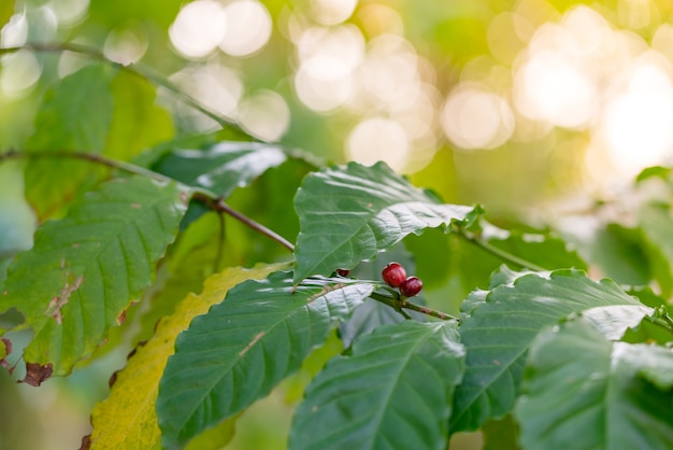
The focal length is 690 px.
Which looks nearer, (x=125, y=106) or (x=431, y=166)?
(x=125, y=106)

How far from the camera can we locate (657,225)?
1.04 meters

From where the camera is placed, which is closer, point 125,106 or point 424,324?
point 424,324

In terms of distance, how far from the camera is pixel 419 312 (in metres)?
0.56

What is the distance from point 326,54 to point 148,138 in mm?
2595

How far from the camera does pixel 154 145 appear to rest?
1.01 meters

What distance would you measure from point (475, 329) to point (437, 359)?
0.04 m

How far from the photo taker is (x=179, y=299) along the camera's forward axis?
0.82m

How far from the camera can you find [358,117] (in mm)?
4199

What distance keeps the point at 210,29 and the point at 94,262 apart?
107 inches

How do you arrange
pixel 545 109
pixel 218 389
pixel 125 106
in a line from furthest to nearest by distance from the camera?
pixel 545 109, pixel 125 106, pixel 218 389

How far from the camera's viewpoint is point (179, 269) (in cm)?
82

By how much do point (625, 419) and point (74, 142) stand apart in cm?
88

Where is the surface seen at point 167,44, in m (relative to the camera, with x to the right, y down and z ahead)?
(-0.71, -0.75, 2.89)

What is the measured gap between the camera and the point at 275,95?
3.21 meters

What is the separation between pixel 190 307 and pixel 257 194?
39 cm

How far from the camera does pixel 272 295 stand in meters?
0.49

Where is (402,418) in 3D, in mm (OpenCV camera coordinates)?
(36, 104, 372)

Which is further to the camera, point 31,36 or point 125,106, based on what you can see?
point 31,36

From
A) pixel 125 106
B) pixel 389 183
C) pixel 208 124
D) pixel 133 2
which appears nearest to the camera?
pixel 389 183

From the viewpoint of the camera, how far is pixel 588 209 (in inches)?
48.3

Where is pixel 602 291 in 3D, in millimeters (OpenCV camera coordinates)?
(189, 47, 489)

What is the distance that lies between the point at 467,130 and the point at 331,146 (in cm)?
200
